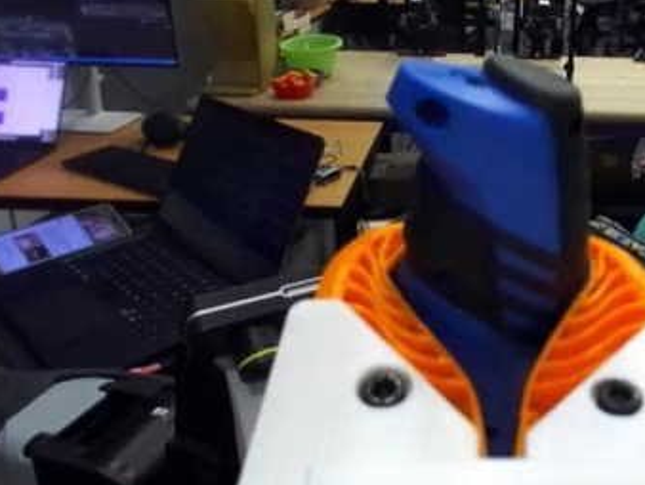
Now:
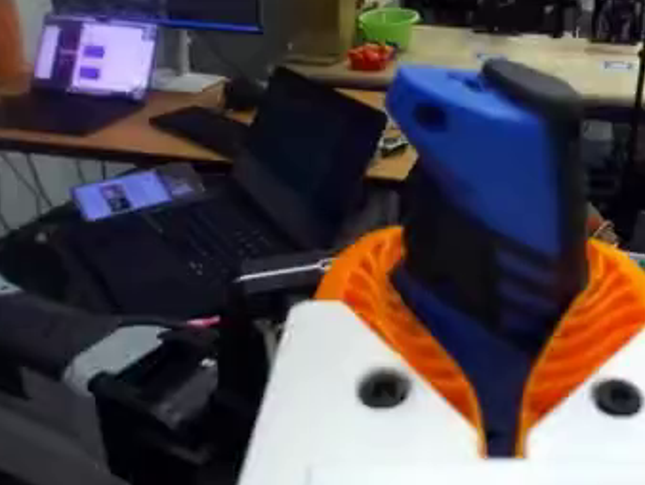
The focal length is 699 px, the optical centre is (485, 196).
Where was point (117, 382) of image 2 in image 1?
[57, 443]
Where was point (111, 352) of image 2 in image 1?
[48, 411]
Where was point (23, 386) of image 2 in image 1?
out of view
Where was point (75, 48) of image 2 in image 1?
out of view
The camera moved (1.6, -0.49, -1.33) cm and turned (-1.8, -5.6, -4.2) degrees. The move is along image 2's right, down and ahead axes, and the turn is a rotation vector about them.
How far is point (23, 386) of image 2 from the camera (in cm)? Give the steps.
In image 1: out of view, so can't triangulate
Depth by eye ≈ 38.2 cm
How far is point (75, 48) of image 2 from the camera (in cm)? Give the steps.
In image 1: out of view, so can't triangulate
Depth by eye ≈ 164.2 cm
